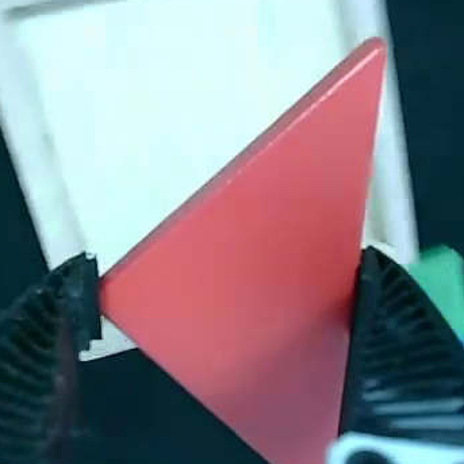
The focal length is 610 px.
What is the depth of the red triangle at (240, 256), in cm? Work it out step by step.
True size ≈ 4.5 cm
Endpoints: (139, 243), (356, 272)
Apparent size = √((356 - 139)² + (272 - 243)²) = 219 px
Depth = focal length × true size / apparent size = 610 × 4.5 / 219 = 12.5 cm
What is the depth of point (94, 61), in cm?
18.7
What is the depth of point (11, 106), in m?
0.184
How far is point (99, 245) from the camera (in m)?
0.200
